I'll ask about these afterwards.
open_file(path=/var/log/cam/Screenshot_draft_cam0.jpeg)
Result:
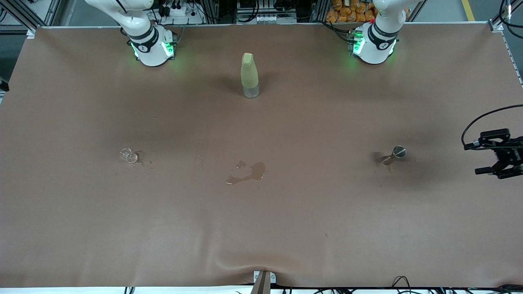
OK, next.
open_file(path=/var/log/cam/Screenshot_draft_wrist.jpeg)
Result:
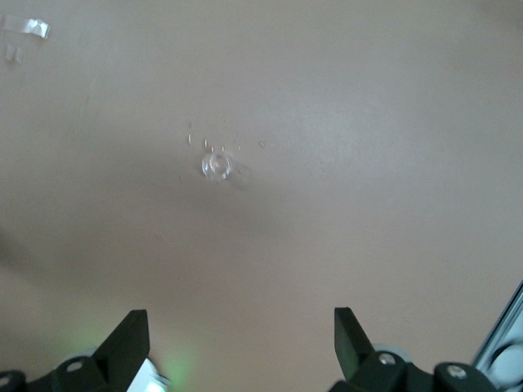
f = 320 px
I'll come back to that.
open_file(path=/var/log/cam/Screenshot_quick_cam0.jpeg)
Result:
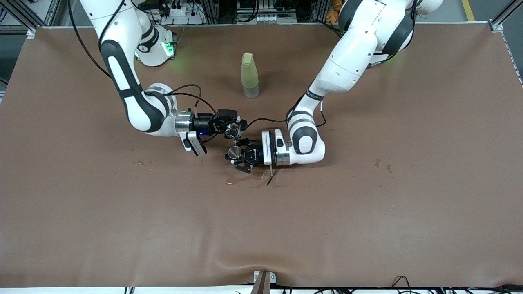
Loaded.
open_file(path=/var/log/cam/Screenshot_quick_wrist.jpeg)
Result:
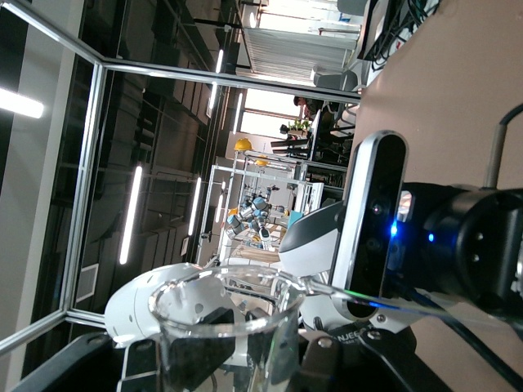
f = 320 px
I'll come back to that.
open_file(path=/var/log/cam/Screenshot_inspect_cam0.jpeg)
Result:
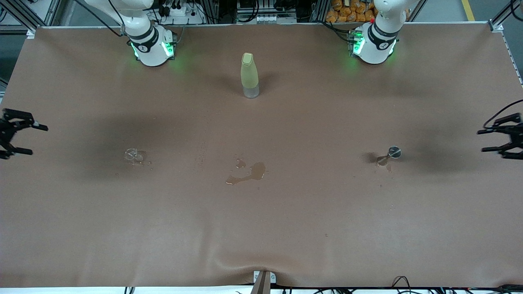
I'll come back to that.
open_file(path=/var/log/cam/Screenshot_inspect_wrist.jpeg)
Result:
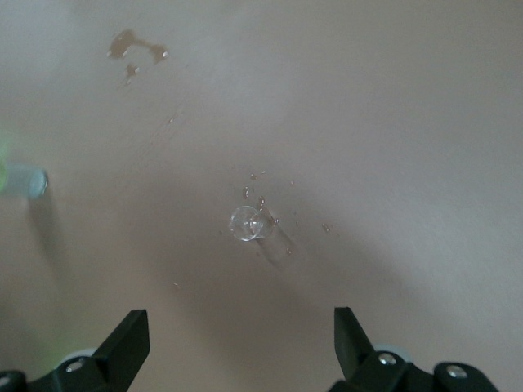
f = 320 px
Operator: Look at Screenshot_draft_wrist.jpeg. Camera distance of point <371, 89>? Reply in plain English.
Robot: The photo places point <371, 89> at a depth of 60.4 cm.
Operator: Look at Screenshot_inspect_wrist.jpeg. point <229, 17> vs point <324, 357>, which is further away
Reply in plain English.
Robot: For point <229, 17> versus point <324, 357>, the deeper object is point <229, 17>.
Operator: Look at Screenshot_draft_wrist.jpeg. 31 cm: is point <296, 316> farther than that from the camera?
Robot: Yes
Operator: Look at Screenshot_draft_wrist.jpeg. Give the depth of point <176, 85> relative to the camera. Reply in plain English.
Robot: From where the picture was taken, point <176, 85> is about 61.9 cm away.
